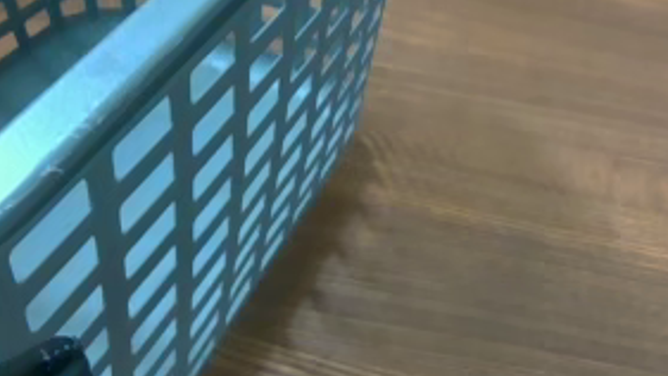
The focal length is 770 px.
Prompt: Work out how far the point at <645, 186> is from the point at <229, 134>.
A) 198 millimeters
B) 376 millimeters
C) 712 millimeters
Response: B)

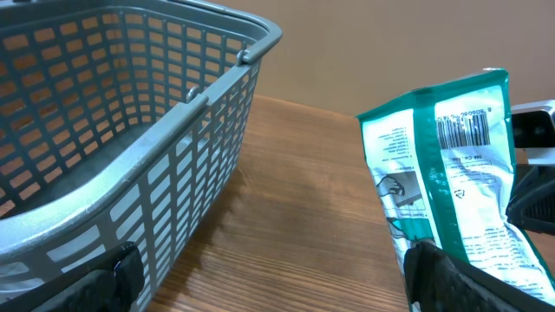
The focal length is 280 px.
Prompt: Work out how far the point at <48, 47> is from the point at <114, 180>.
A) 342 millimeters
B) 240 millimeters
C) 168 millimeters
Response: A)

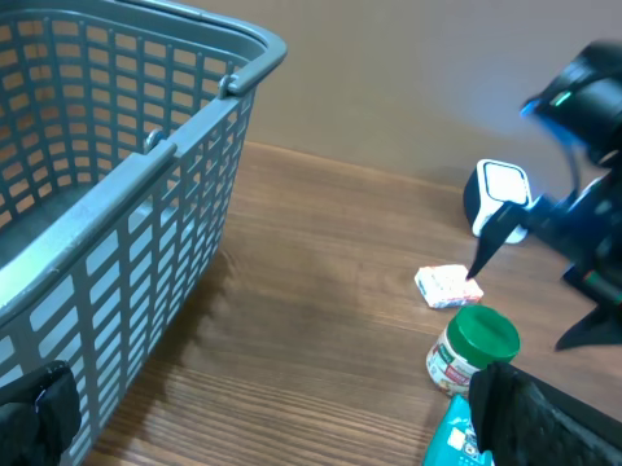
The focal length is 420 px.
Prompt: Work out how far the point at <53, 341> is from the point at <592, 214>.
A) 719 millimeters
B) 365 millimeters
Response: B)

